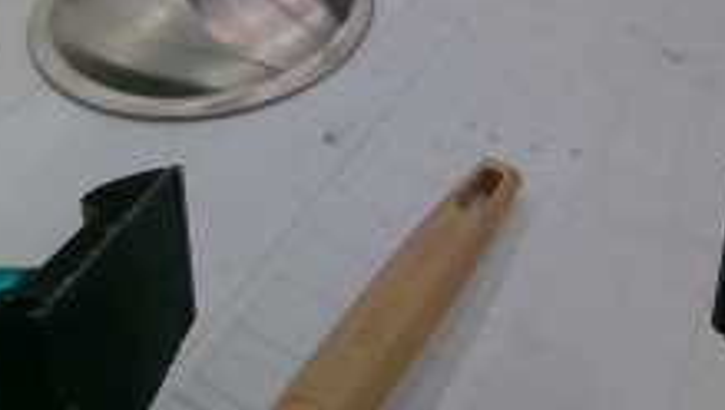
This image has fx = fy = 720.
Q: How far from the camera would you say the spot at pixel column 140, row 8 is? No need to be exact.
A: 30 cm
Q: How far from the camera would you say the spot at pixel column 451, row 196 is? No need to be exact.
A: 22 cm
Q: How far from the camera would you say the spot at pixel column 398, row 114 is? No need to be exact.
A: 27 cm
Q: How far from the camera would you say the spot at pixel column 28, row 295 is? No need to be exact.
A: 7 cm
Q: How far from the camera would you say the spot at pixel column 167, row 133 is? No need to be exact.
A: 26 cm
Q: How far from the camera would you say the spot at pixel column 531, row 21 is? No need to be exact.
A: 31 cm
